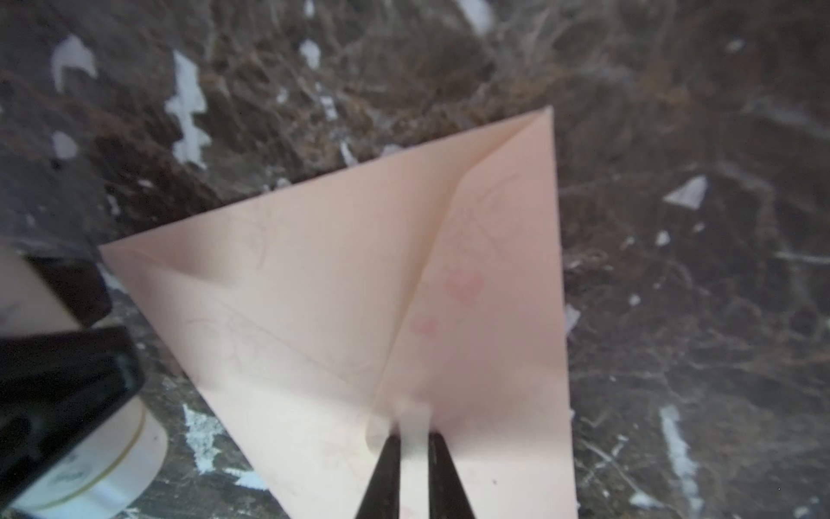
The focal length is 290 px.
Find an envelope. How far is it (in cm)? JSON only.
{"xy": [350, 305], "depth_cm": 7.5}
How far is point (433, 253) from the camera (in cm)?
6.7
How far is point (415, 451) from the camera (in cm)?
9.6
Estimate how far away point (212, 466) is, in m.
0.115
